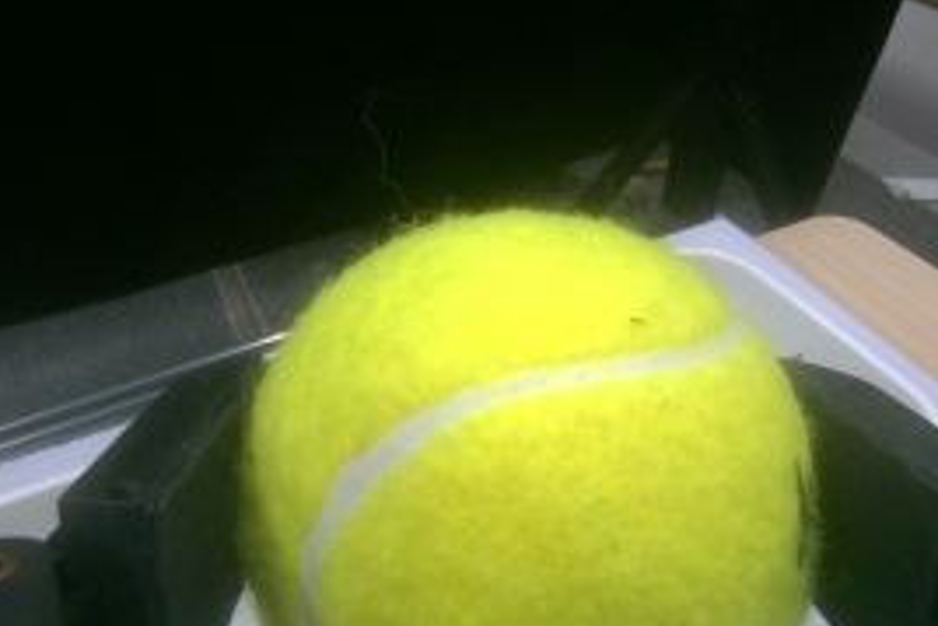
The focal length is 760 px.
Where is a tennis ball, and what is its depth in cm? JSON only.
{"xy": [526, 554], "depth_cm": 6.9}
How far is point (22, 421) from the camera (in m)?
1.19
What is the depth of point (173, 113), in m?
1.02
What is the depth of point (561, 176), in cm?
142.5
